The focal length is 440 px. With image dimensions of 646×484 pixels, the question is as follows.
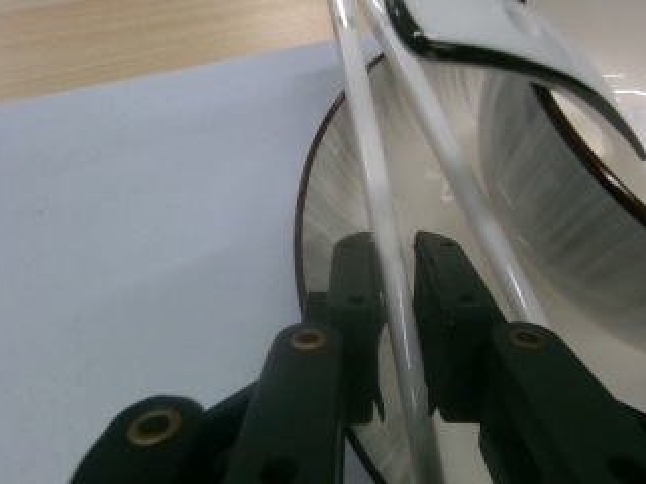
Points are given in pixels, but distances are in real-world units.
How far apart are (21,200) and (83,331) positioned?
0.163 feet

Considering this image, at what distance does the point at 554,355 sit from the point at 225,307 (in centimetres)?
9.1

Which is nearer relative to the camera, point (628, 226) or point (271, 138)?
point (628, 226)

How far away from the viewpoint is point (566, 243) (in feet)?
0.259

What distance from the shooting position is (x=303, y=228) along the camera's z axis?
103 millimetres

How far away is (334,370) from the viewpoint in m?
0.063

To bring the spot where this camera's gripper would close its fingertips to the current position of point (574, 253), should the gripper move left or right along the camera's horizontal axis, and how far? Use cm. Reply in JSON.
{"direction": "right", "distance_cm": 3.0}

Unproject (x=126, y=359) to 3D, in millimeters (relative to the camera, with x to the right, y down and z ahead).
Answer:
(-53, 32, 122)

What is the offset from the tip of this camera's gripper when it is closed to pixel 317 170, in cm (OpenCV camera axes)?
(-1.8, -2.6, 0.3)

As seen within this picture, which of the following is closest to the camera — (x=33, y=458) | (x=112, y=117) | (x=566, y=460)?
(x=566, y=460)

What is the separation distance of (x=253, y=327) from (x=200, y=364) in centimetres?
1.7

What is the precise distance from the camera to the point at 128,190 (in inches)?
5.70

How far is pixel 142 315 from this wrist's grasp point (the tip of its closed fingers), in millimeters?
71

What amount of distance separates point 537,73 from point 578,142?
0.013 m

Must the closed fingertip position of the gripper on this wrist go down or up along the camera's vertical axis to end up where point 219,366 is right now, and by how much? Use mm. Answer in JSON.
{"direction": "down", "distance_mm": 27}

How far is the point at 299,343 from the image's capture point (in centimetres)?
6.9

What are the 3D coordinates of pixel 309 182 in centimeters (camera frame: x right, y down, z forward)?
(-0.3, -1.5, 11.2)

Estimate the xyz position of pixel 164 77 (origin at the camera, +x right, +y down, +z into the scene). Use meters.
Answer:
(-0.058, -0.061, 0.166)

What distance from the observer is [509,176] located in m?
0.088

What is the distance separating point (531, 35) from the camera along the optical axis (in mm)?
64

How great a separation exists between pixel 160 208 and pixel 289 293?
0.164ft

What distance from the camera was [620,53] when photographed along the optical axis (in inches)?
4.82

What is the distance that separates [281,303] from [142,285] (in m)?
0.041

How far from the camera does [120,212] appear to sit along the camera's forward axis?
0.141 meters

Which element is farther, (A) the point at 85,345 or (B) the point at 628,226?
(A) the point at 85,345

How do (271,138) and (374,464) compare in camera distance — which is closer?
(374,464)

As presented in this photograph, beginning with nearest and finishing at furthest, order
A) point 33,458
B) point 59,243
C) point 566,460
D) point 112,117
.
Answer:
point 566,460
point 33,458
point 59,243
point 112,117
